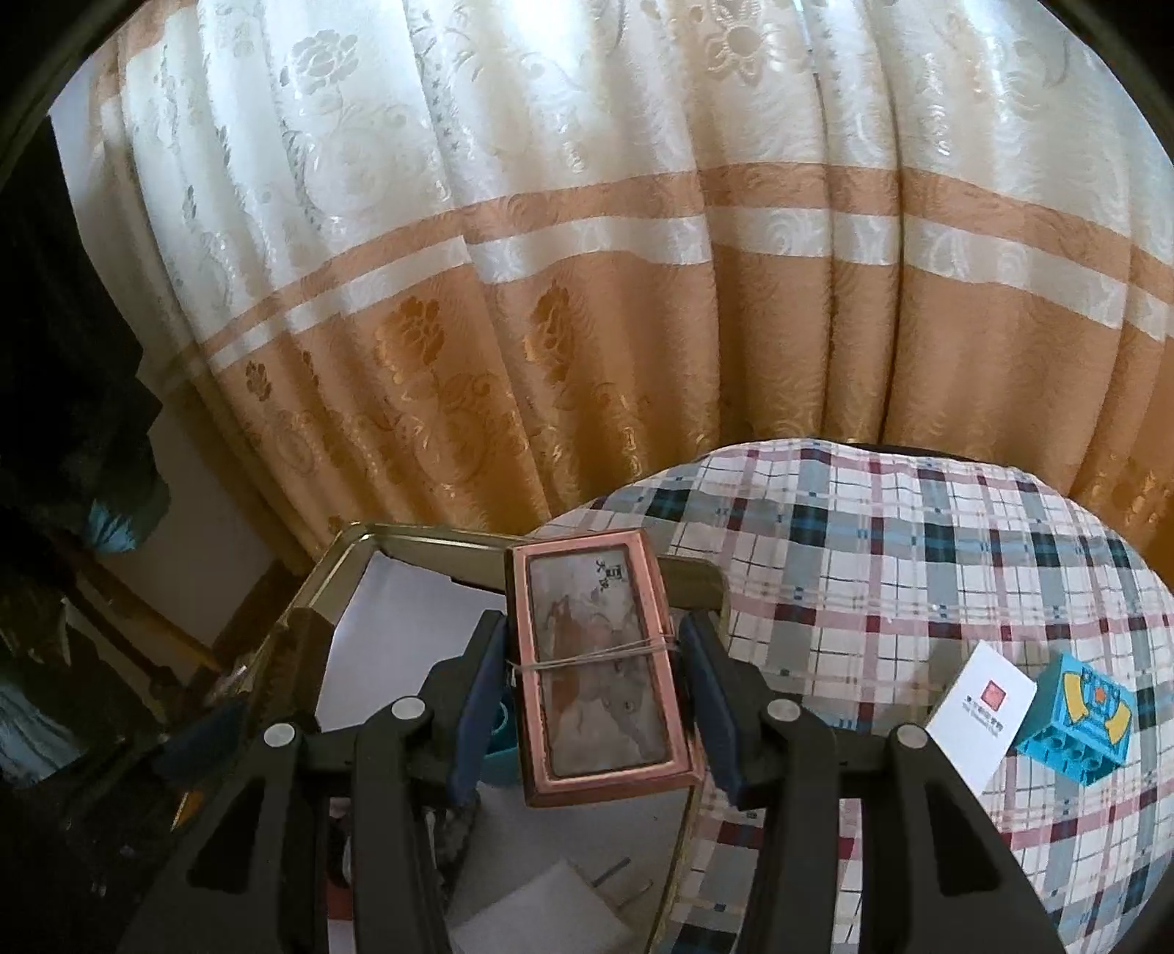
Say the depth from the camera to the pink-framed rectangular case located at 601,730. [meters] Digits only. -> 0.094
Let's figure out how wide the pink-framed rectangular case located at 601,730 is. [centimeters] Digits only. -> 3.7
